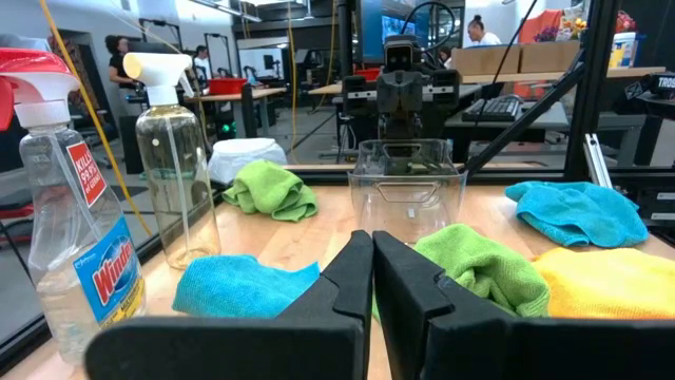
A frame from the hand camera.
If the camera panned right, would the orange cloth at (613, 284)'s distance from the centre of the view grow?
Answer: no
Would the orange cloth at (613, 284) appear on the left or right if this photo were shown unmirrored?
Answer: right
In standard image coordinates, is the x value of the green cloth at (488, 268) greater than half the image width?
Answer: yes
